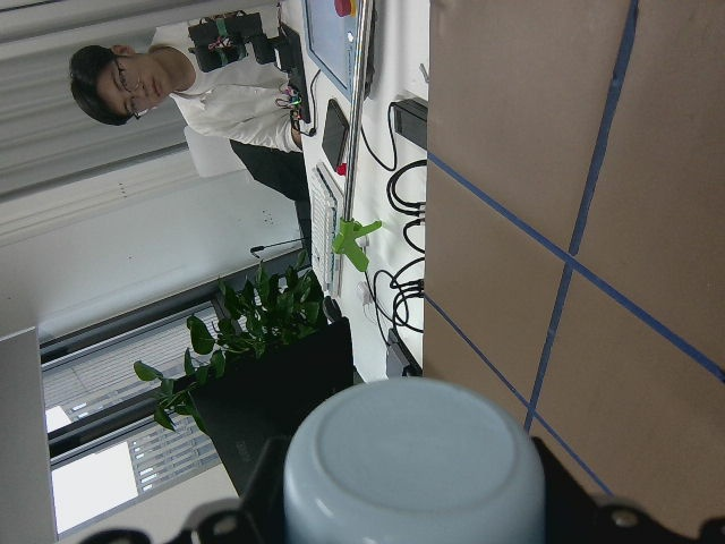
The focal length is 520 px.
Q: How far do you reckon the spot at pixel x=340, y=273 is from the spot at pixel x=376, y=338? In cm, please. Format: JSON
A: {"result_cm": 20.0}
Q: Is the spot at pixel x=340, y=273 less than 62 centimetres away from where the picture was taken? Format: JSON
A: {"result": false}
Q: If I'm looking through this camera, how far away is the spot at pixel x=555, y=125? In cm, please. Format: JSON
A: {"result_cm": 44.0}
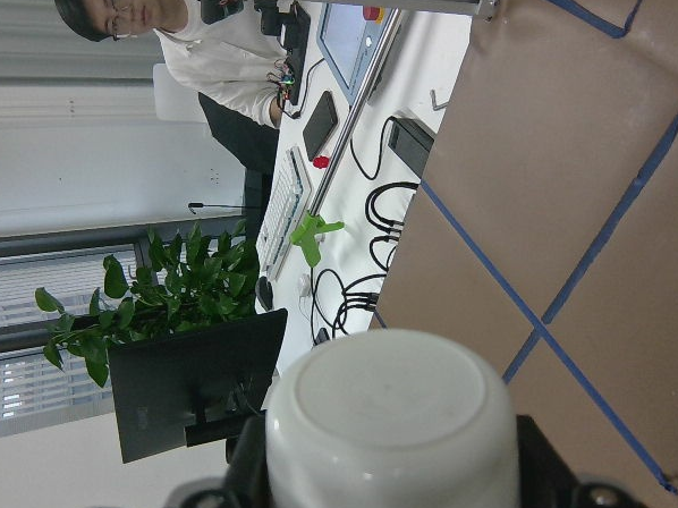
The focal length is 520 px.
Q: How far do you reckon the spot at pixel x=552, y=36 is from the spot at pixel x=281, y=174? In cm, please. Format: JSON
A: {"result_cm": 89.6}
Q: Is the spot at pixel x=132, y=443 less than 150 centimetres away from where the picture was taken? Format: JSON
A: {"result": true}
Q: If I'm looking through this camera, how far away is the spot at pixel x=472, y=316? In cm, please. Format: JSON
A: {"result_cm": 58.1}
